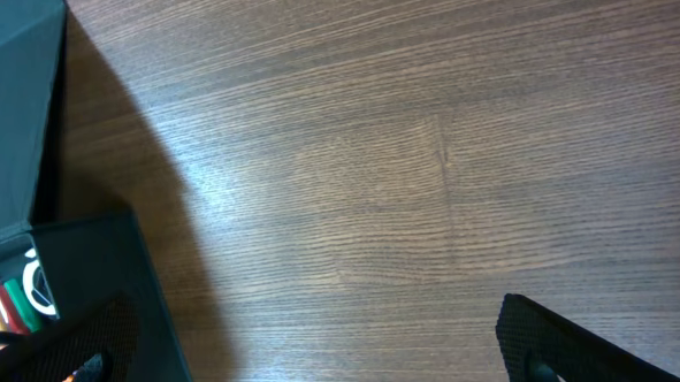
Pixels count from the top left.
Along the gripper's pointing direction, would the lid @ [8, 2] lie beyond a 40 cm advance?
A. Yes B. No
B. No
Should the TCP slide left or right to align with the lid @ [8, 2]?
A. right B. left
B. left
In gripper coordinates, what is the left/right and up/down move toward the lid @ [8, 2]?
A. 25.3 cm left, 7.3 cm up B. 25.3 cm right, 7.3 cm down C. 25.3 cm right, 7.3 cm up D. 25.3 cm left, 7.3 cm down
A. 25.3 cm left, 7.3 cm up
